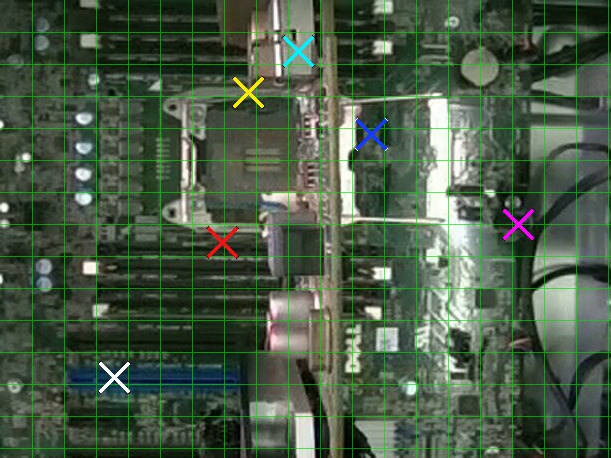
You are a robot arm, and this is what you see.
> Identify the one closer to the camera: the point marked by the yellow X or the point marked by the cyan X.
the point marked by the cyan X
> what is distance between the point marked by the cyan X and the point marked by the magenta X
29.6 cm
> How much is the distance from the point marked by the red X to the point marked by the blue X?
9.7 cm
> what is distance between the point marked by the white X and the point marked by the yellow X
16.5 cm
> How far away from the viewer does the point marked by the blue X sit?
38.9 cm
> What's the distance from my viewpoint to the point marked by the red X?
38.3 cm
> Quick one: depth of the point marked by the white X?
38.0 cm
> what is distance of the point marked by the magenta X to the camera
39.3 cm
